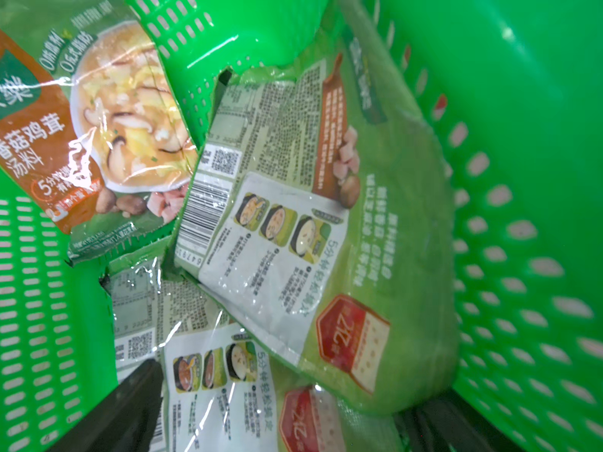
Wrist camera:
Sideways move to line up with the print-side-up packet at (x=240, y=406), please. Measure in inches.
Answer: Maybe 0.7 inches left.
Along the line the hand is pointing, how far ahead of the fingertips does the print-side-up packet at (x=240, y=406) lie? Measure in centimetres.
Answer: That'd be 0.8 centimetres.
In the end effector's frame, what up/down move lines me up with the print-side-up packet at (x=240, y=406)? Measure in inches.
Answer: Shift 1.4 inches down.
